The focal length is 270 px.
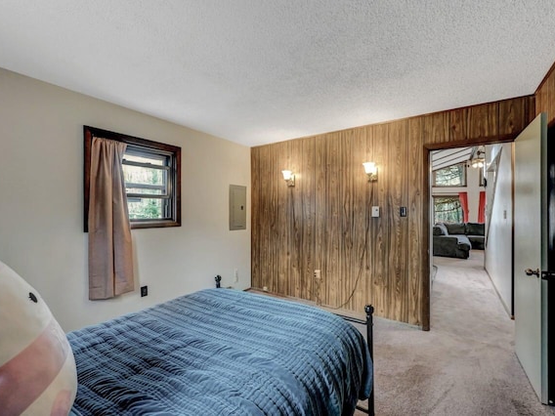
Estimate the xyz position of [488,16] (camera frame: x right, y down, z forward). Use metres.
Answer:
(1.21, -1.10, 1.52)

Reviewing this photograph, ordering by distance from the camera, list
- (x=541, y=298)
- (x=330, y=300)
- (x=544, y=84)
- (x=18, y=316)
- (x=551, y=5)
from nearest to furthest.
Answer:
(x=18, y=316)
(x=551, y=5)
(x=541, y=298)
(x=544, y=84)
(x=330, y=300)

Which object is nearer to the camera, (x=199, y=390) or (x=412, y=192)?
(x=199, y=390)

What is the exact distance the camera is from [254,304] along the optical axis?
76.2 inches

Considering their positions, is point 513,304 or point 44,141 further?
point 513,304

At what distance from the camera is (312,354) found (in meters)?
1.31

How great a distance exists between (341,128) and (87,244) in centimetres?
316

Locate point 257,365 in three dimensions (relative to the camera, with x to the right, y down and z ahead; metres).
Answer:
(-0.08, 0.69, 1.18)

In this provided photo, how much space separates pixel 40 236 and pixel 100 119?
3.97ft

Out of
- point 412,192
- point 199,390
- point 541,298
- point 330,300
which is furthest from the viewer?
point 330,300

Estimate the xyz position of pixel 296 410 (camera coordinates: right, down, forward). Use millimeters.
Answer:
(76, 783, 1044)

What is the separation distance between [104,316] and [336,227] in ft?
9.30

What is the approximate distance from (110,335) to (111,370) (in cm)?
37

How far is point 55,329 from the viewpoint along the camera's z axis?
0.85 m

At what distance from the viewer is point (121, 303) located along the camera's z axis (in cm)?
288

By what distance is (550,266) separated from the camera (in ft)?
6.41

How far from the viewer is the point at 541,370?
1.87 m

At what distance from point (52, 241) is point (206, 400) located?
7.46 feet

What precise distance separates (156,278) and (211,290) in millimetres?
1266

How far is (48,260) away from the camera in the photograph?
7.87ft

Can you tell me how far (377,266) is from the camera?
336cm

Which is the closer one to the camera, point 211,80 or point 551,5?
point 551,5

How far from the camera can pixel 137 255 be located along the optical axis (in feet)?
9.95
